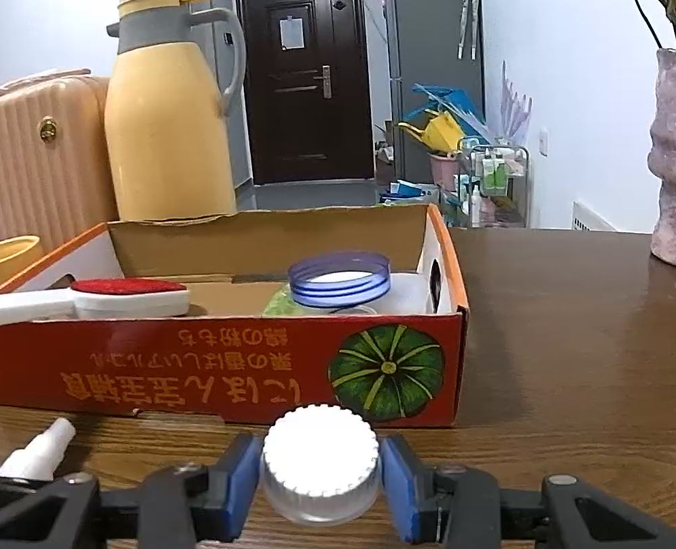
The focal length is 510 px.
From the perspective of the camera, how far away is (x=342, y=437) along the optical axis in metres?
0.141

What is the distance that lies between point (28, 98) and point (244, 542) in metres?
0.532

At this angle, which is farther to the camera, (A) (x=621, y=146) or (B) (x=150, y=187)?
(A) (x=621, y=146)

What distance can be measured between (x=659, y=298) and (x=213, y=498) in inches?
18.08

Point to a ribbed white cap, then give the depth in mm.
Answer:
(321, 473), 128 mm

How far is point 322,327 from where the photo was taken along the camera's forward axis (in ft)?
0.806

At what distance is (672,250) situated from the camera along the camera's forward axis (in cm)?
48.1

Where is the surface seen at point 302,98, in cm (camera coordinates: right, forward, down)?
(-32.2, 459.6, -167.1)

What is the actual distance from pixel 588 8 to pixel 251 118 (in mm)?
3942

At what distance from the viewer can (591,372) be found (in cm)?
30.7

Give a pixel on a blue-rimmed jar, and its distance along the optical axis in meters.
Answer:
(340, 279), 0.320 meters

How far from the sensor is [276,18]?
4369mm

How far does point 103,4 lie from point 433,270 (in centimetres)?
287.6

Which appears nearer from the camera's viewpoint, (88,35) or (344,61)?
(88,35)

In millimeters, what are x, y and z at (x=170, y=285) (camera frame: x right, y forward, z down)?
(-134, 391, 7)

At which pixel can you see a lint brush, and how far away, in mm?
(75, 304), 305 mm

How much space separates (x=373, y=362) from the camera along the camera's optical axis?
0.251 m

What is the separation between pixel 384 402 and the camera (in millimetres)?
261

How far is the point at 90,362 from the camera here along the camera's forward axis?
0.888 ft

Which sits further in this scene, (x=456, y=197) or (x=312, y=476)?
(x=456, y=197)
